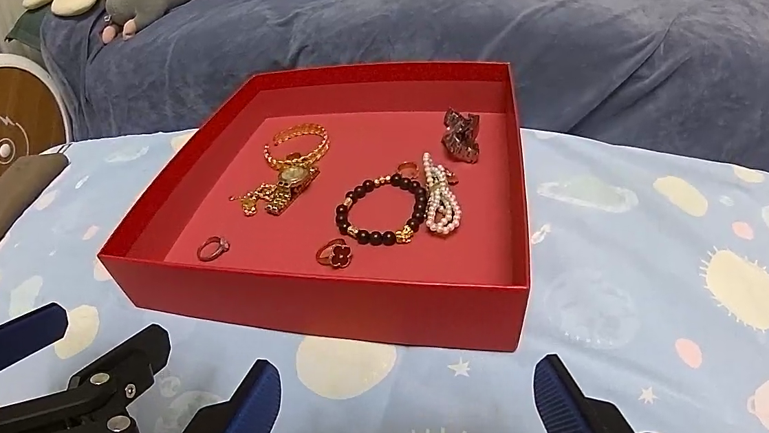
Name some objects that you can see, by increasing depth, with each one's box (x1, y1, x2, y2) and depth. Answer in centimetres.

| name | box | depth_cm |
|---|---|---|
| brown hair clip | [316, 238, 352, 269] | 25.1 |
| black bead bracelet | [336, 171, 429, 246] | 26.3 |
| white pearl bracelet | [422, 153, 462, 236] | 26.6 |
| red box | [98, 63, 530, 350] | 27.4 |
| brown hair clip | [442, 108, 480, 164] | 30.2 |

